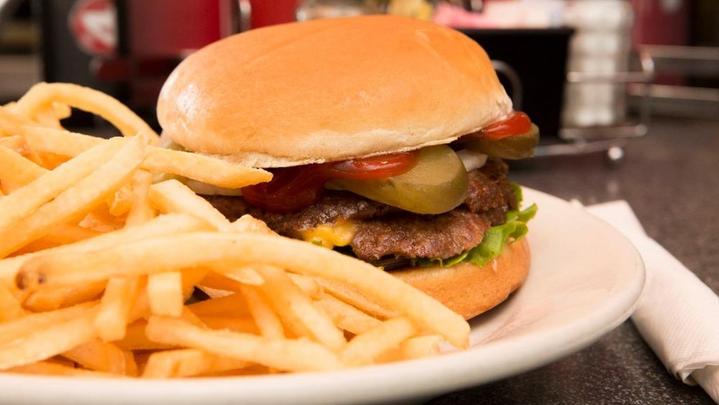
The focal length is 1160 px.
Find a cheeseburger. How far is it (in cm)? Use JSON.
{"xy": [367, 145], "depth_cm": 34.6}
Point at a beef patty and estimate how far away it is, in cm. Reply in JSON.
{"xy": [397, 221], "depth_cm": 36.3}
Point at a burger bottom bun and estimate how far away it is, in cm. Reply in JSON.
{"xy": [472, 280], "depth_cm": 36.2}
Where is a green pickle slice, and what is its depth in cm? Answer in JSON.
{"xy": [418, 183], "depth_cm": 34.9}
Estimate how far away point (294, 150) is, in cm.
34.8
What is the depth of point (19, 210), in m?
0.294
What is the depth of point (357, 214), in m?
0.360
